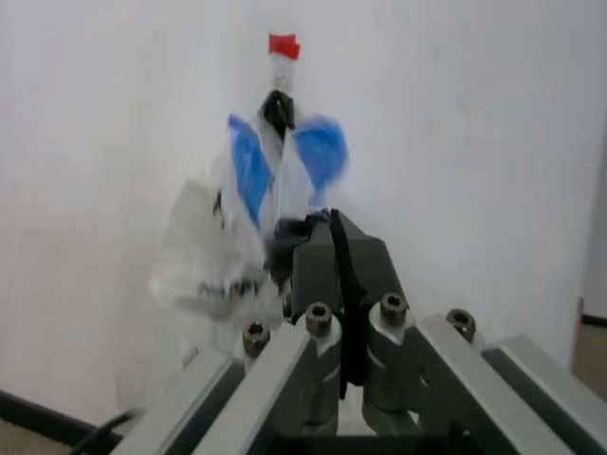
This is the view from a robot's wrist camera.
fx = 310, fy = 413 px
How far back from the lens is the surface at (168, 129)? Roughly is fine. 24 inches
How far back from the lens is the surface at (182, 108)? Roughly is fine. 24 inches
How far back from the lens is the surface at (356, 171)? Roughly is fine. 21 inches
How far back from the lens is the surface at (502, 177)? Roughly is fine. 19 inches
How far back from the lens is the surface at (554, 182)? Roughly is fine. 19 inches
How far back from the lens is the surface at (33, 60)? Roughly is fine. 27 inches
